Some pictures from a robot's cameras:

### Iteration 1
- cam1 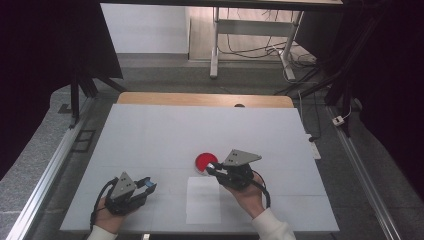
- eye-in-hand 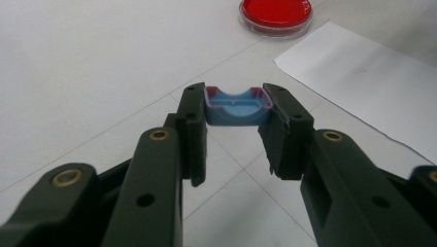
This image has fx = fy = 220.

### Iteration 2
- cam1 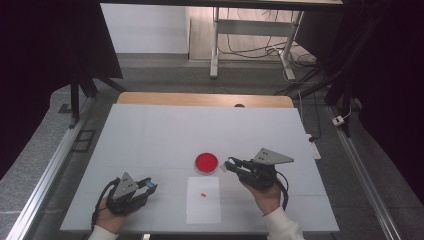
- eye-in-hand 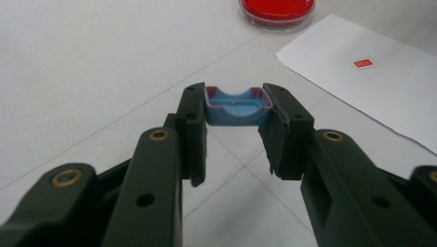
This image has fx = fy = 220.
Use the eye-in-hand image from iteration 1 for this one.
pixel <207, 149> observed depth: 16.2 cm
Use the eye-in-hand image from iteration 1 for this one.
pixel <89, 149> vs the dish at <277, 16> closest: pixel <89, 149>
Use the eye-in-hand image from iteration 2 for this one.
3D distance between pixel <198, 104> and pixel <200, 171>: 2.6 cm
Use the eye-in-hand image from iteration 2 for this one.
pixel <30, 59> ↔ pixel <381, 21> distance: 35.7 cm
